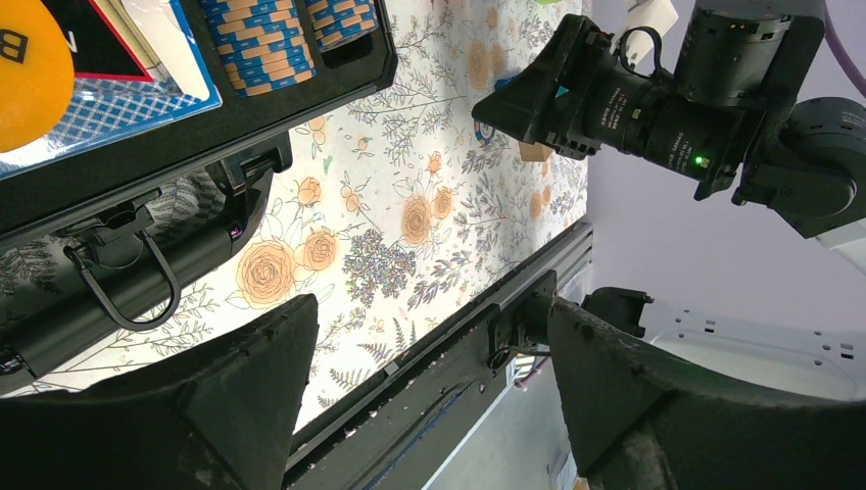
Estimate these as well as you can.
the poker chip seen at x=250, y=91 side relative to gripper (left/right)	Left
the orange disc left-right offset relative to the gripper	Left: 98 millimetres
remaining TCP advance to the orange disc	23 millimetres
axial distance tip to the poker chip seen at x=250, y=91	79 millimetres
